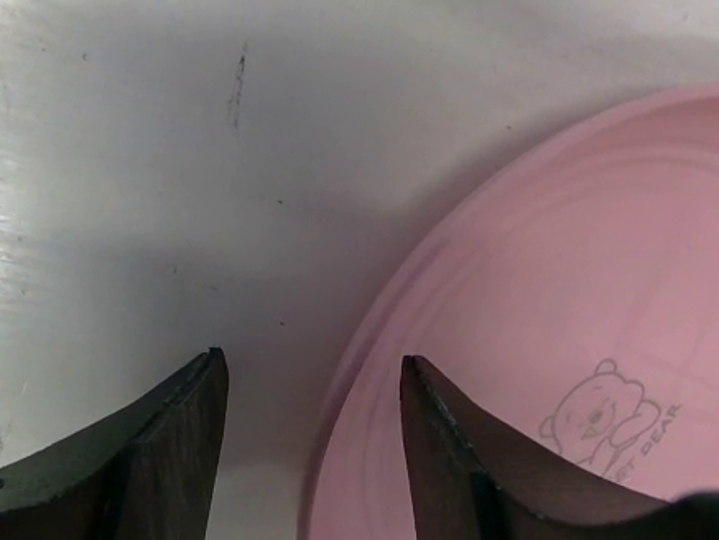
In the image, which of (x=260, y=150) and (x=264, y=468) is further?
(x=264, y=468)

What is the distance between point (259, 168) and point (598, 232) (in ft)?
0.30

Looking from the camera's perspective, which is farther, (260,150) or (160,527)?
(260,150)

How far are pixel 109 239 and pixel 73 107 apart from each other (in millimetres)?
27

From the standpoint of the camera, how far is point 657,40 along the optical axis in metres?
0.16

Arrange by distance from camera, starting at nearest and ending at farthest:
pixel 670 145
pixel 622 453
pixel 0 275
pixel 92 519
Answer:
pixel 92 519
pixel 0 275
pixel 670 145
pixel 622 453

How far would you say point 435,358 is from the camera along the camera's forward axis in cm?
16.9

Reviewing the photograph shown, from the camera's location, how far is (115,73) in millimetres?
124

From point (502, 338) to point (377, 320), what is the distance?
37 millimetres

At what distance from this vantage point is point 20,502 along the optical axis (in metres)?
0.06

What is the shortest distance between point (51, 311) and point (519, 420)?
0.418 feet

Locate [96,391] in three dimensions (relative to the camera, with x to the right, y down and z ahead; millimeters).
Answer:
(-59, 27, 142)

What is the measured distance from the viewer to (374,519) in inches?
6.81

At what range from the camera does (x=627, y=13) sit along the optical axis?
15.7cm

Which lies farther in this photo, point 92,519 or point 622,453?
point 622,453

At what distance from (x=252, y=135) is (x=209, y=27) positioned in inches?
0.89

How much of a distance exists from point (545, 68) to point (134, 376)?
0.391ft

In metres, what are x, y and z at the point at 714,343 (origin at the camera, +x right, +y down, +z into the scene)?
(0.110, 0.023, 0.202)

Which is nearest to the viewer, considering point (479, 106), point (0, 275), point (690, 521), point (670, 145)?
point (690, 521)

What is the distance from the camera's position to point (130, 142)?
12.8cm

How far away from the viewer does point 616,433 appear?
201mm

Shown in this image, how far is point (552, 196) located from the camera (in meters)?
0.17

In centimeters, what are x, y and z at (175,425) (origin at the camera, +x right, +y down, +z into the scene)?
(-3.0, 2.6, 10.4)
